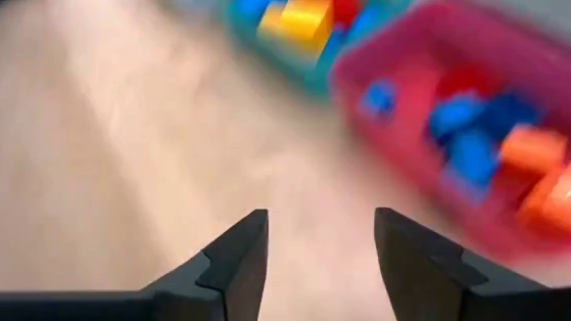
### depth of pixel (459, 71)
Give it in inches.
10.8 in.

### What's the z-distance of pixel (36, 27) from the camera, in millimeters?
465 mm.

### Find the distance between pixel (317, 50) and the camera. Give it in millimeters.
283 mm.

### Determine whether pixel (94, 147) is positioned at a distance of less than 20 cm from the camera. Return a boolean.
False

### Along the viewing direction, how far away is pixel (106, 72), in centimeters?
38.9 cm.

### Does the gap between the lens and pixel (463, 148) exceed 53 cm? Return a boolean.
False

